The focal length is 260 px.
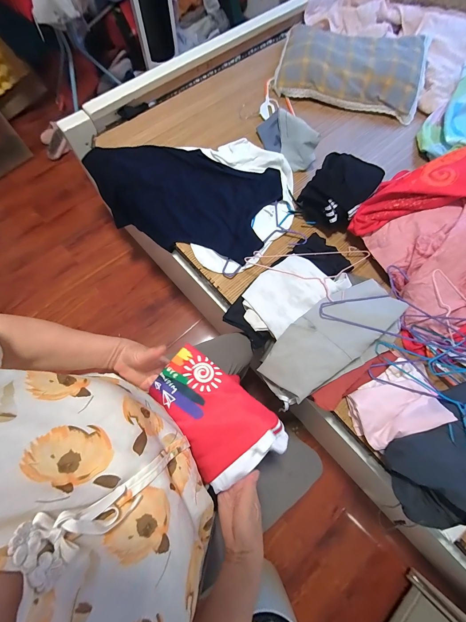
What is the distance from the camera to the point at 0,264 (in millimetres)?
1203

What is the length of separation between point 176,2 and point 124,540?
217.8 centimetres

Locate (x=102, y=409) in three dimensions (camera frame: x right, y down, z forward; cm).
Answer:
(-14.7, 11.1, 28.8)

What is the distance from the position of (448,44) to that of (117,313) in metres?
1.679

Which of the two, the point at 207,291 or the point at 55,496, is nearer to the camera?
the point at 55,496

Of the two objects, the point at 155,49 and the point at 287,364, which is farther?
the point at 155,49

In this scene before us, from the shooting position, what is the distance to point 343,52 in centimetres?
88.6

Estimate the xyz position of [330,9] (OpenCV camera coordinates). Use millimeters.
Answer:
(419, -1287, 1092)

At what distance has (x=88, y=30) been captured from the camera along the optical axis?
4.384 ft

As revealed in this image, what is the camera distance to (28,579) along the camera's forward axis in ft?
0.558

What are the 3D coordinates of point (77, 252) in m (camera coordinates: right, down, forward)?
(-0.730, -0.274, 1.197)

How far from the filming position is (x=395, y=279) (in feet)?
2.375

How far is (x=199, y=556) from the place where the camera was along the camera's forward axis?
286 millimetres

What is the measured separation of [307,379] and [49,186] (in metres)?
1.532

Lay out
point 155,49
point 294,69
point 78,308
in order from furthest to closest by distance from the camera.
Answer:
point 155,49 > point 78,308 > point 294,69

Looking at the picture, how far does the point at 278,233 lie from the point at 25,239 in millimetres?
1219

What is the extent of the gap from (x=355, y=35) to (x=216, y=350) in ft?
4.294

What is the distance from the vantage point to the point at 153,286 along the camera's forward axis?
1160 mm

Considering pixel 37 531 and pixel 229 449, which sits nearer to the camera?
pixel 37 531

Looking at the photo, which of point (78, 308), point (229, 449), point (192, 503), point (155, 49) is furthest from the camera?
point (155, 49)

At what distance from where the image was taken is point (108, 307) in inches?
45.20

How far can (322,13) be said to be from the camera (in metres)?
1.090

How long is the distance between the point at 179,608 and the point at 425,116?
4.781 ft
